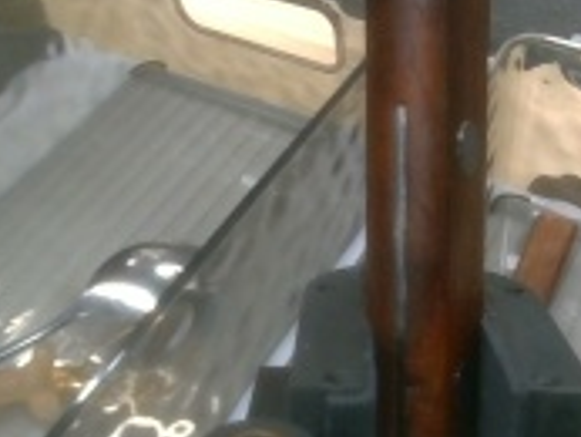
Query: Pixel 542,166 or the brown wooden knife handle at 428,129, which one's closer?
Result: brown wooden knife handle at 428,129
